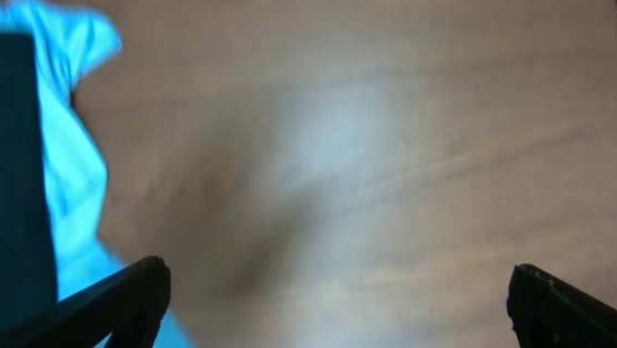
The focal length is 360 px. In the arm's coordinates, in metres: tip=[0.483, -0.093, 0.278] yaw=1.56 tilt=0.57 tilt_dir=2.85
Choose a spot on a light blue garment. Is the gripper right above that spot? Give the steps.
Light blue garment: pixel (77, 39)
Going straight down, the gripper lands at: (292, 205)
Offset right in the image ≈ -0.209 m
Offset up in the image ≈ 0.157 m
Image right, in the arm's axes = (cos(yaw), sin(yaw)) = (cos(1.56), sin(1.56)) = (0.011, 1.000)
Image up, in the arm's axes = (-sin(yaw), cos(yaw)) = (-1.000, 0.011)
Move = offset right * image right + offset up * image up = -0.209 * (0.011, 1.000) + 0.157 * (-1.000, 0.011) = (-0.159, -0.207) m
New position = tip + move = (0.483, -0.093) + (-0.159, -0.207) = (0.324, -0.300) m
Length of the move = sqrt((-0.159)^2 + (-0.207)^2) = 0.261 m
Lined up (within 0.02 m)? 0.261 >= 0.02, so no
